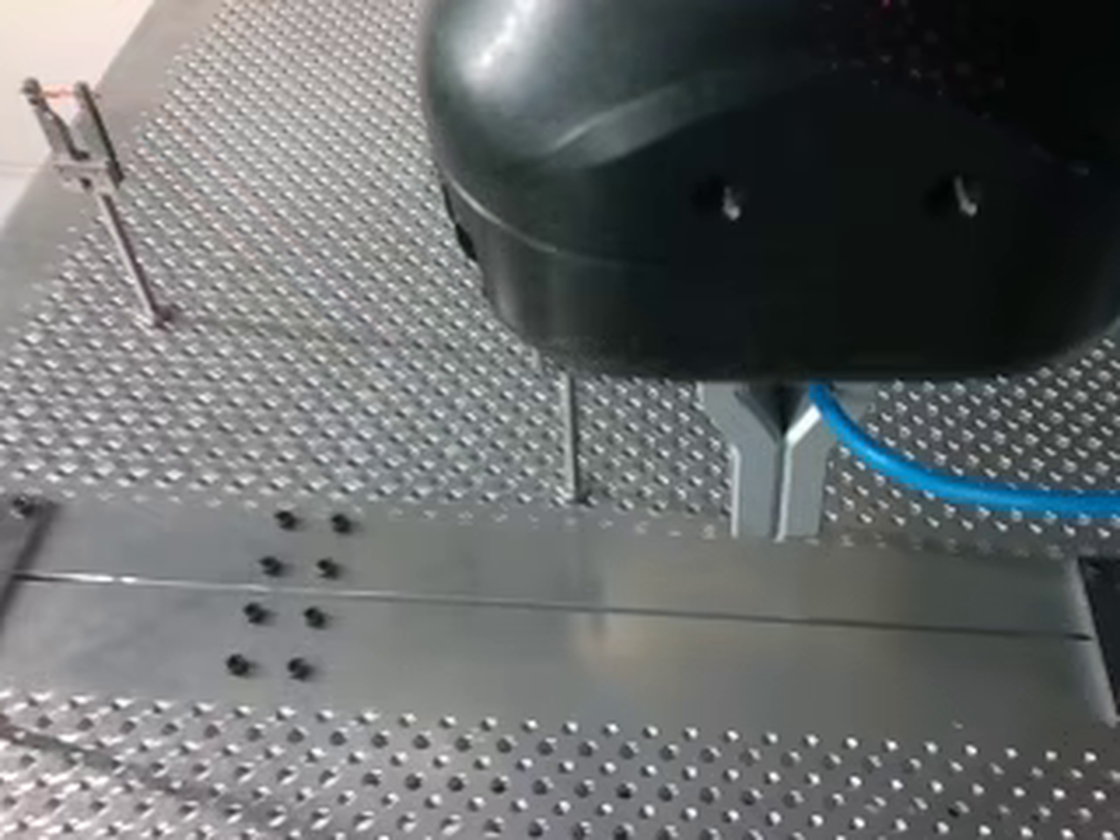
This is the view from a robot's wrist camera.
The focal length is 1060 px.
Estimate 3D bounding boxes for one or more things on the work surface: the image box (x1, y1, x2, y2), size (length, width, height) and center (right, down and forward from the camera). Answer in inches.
thin metal rod: [560, 371, 584, 504]; [1.0, 0.4, 2.8]; [0.3, 0.6, 23.7] in

